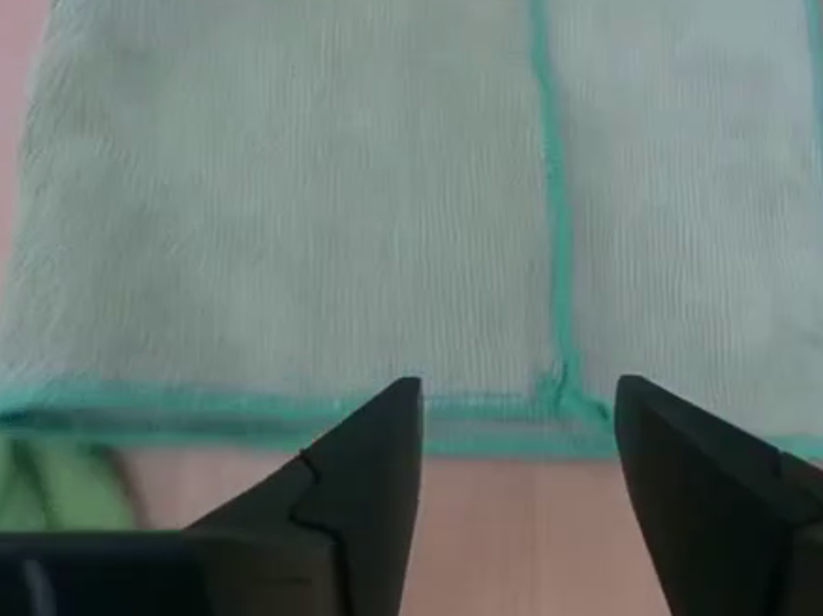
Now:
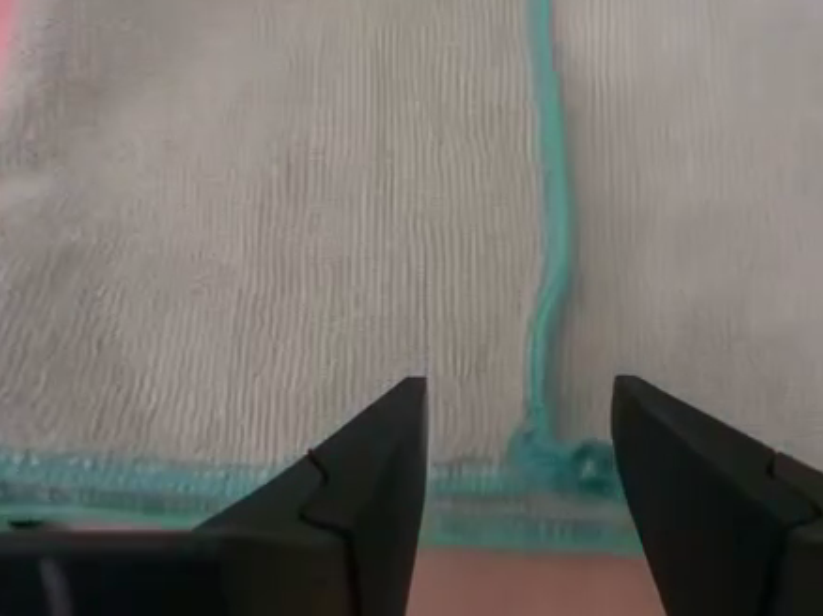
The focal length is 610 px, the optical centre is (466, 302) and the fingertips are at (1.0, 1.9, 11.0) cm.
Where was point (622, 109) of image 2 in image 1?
[598, 124]
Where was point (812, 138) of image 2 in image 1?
[730, 161]
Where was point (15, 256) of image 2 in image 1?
[93, 210]
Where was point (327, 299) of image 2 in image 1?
[376, 266]
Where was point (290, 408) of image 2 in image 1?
[356, 352]
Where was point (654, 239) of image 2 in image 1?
[623, 232]
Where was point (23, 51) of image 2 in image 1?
[69, 8]
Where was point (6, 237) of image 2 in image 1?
[82, 191]
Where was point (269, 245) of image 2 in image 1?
[321, 216]
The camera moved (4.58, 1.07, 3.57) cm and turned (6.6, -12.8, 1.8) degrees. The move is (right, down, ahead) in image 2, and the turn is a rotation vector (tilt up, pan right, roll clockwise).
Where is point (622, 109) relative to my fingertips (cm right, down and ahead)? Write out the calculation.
In image 1: (598, 124)
Lens distortion: small
Without the rotation = (598, 124) rotated by (-6.6, 12.8, -1.8) degrees = (740, 181)
Disparity in x = 740 − 622 = 118 px
Pixels from centre = 740 − 466 = 274 px
Depth = (focal length × move right − pixels from centre × move ahead) ÷ disparity = (610 × 4.58 − 274 × 3.57) ÷ 118 = (2793.8 − 978.18) ÷ 118 = 1815.62 ÷ 118 = 15.4 cm
Right of the camera = (x − centre x) × depth ÷ focal length = (622 − 466) × 15.4 ÷ 610 = 3.9 cm
Down from the camera = (y − centre y) × depth ÷ focal length = (109 − 302) × 15.4 ÷ 610 = -4.9 cm
From the fingertips = (right, down, depth) − fingertips = (3.9, -4.9, 15.4) − (1.0, 1.9, 11.0) = (2.9, -6.8, 4.4) cm
If I closed now, would that point be between the fingertips? no
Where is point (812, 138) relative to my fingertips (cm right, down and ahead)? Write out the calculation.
In image 1: (730, 161)
Lens distortion: small
Without the rotation = (730, 161) rotated by (-6.6, 12.8, -1.8) degrees = (900, 209)
Disparity in x = 900 − 812 = 88 px
Pixels from centre = 900 − 466 = 434 px
Depth = (focal length × move right − pixels from centre × move ahead) ÷ disparity = (610 × 4.58 − 434 × 3.57) ÷ 88 = (2793.8 − 1549.38) ÷ 88 = 1244.42 ÷ 88 = 14.1 cm
Right of the camera = (x − centre x) × depth ÷ focal length = (812 − 466) × 14.1 ÷ 610 = 8.0 cm
Down from the camera = (y − centre y) × depth ÷ focal length = (138 − 302) × 14.1 ÷ 610 = -3.8 cm
From the fingertips = (right, down, depth) − fingertips = (8.0, -3.8, 14.1) − (1.0, 1.9, 11.0) = (7.0, -5.7, 3.1) cm
If I closed now, would that point be between the fingertips? no
